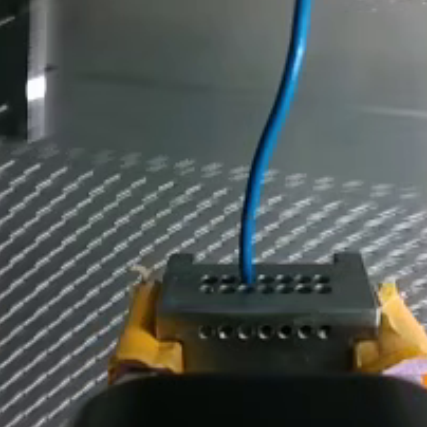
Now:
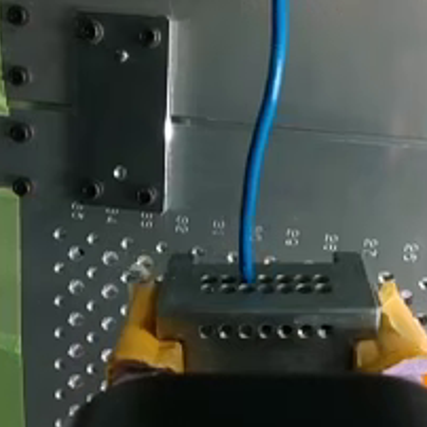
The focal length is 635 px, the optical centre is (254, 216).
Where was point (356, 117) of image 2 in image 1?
[173, 71]
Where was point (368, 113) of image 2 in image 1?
[182, 68]
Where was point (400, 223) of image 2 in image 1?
[207, 148]
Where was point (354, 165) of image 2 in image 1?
[173, 106]
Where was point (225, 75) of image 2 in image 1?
[79, 38]
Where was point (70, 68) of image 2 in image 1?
out of view
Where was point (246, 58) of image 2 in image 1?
[94, 26]
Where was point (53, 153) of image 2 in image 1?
out of view
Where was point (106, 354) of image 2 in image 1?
out of view
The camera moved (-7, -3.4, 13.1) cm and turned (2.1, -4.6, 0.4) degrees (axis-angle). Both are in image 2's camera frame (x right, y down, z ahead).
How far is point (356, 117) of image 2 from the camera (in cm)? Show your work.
Same point in image 1: (173, 71)
Lens distortion: small
Without the rotation = (173, 71) rotated by (-2.1, 4.6, -0.4) degrees = (224, 97)
Shift in x = 224 - 356 = -132 px
Pixels from centre = 224 - 254 = -30 px
Depth = (focal length * move right - pixels from centre * move ahead) / shift = (635 * (-7) - (-30) * 13.1) / (-132) = (-4445 - (-393)) / (-132) = -4052 / (-132) = 30.7 cm
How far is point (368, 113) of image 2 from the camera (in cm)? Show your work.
Same point in image 1: (182, 68)
Lens distortion: small
Without the rotation = (182, 68) rotated by (-2.1, 4.6, -0.4) degrees = (233, 93)
Shift in x = 233 - 368 = -135 px
Pixels from centre = 233 - 254 = -21 px
Depth = (focal length * move right - pixels from centre * move ahead) / shift = (635 * (-7) - (-21) * 13.1) / (-135) = (-4445 - (-275.1)) / (-135) = -4169.9 / (-135) = 30.9 cm
